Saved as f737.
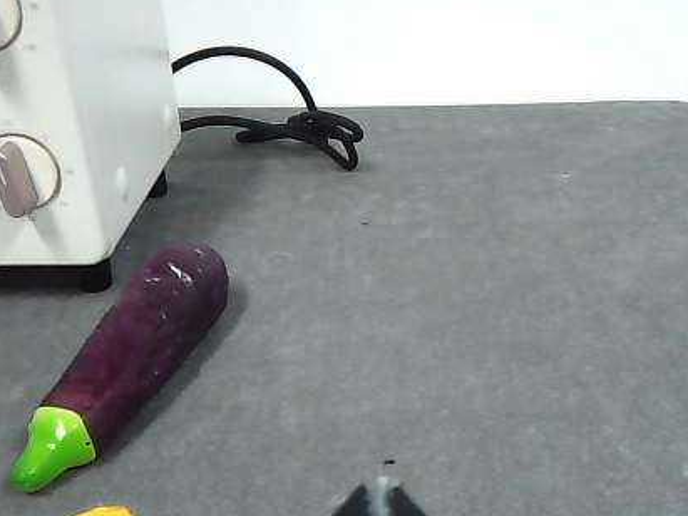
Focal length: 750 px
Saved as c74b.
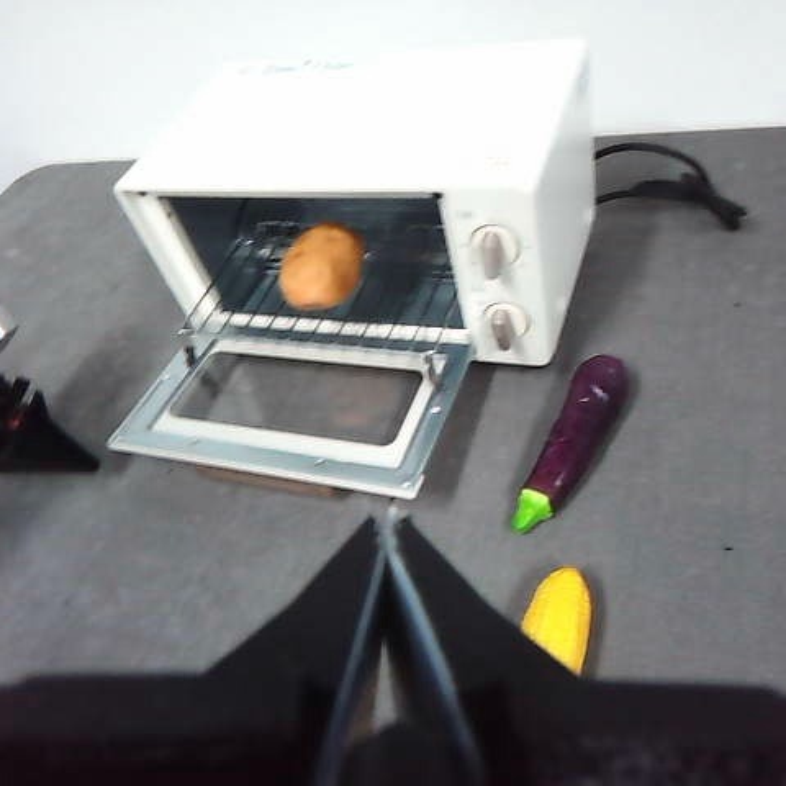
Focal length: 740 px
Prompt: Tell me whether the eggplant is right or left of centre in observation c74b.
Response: Right.

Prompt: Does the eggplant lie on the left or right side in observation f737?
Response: Left.

